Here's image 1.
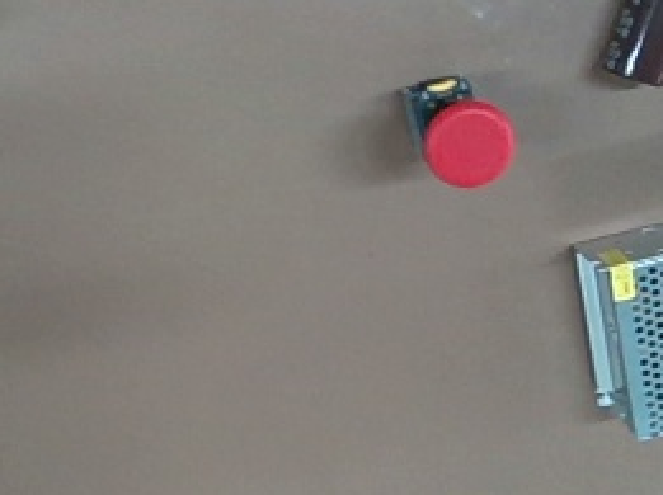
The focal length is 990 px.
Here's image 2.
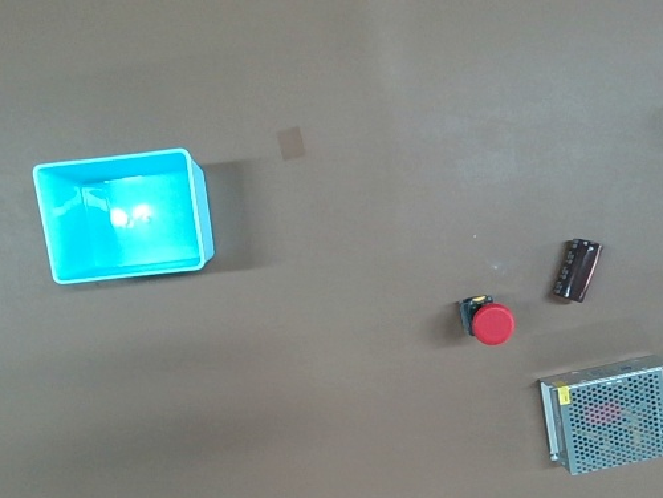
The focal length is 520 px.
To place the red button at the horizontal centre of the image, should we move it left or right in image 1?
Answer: left
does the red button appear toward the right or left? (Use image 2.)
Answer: right
